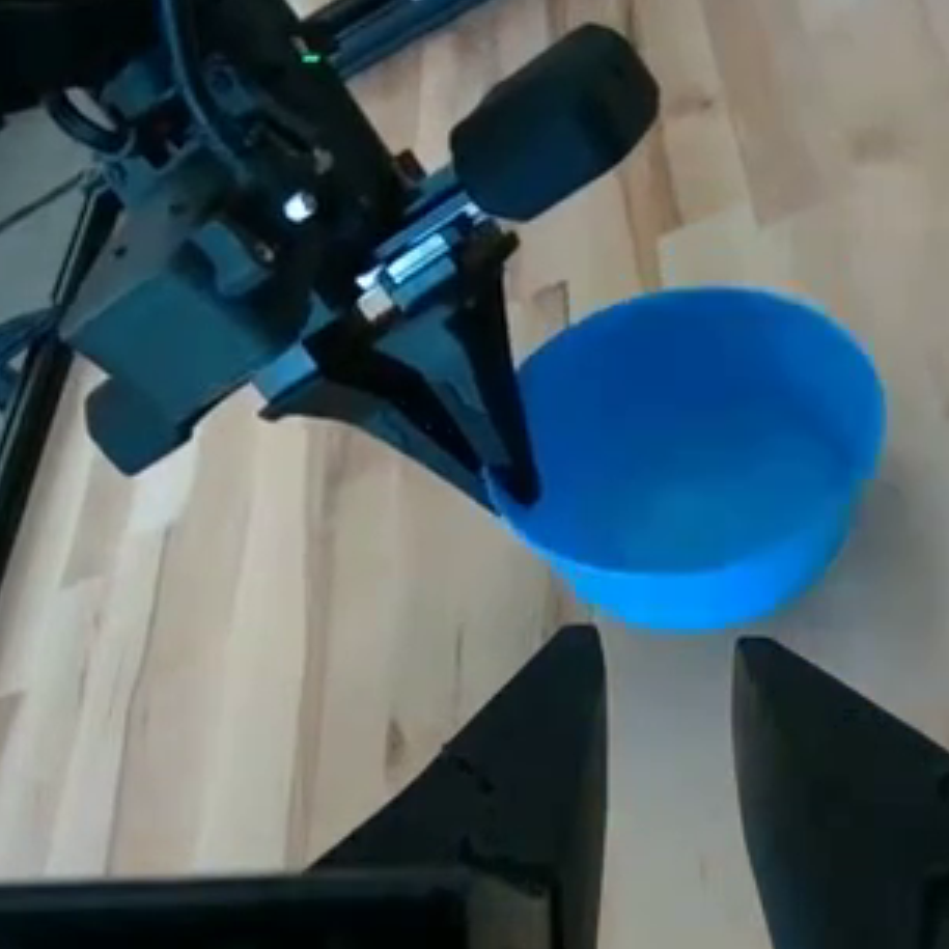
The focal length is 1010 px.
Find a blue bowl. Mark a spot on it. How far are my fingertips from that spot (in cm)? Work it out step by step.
Where the fingertips would meet: at (677, 677), depth ≈ 11.0 cm
Blue bowl: at (704, 396), depth ≈ 33.8 cm
Ahead = object depth - fingertip depth = 33.8 - 11.0 = 22.8 cm
Right of the fingertips ≈ 3.0 cm
Down from the fingertips ≈ -5.4 cm
Distance = √(ahead² + right² + down²) = √(22.8² + 3.0² + (-5.4)²) = 23.6 cm
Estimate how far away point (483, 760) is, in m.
0.075
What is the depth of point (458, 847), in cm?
6.2
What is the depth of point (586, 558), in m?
0.304
